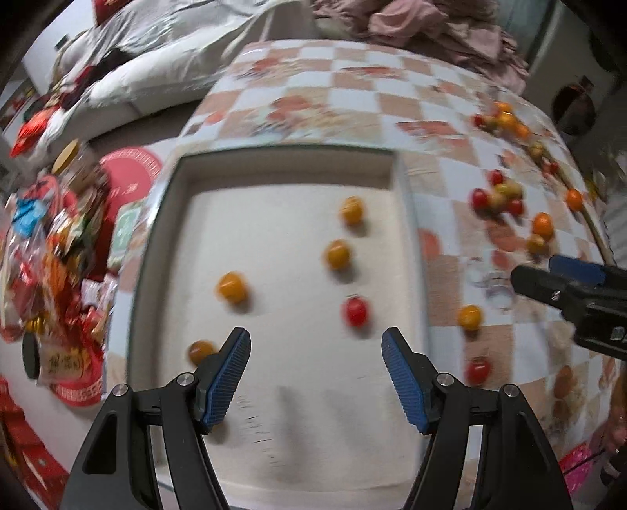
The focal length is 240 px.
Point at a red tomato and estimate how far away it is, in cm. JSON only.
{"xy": [356, 307], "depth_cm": 16.1}
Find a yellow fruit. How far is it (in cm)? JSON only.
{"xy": [338, 252], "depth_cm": 17.1}
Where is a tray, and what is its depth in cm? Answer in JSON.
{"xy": [314, 431], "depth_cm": 14.5}
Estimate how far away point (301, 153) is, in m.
0.200
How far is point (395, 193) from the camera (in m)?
0.207
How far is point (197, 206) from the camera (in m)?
0.211
